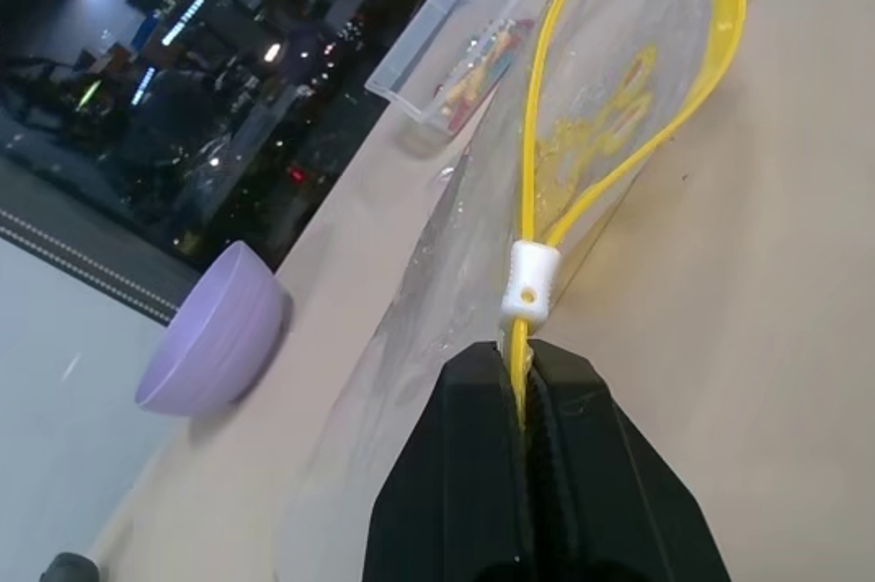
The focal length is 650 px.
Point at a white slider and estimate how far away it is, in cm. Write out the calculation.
Position in the image: (531, 276)
Endpoints: (522, 317), (538, 243)
Size in the image = √((538 - 522)² + (317 - 243)²) = 76 px
Physical size ≈ 1.1 cm
Depth = focal length · physical size / size in the image = 650 · 1.1 / 76 = 9.4 cm
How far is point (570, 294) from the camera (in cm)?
19.7
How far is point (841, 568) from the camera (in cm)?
10.1
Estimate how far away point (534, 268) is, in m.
0.093
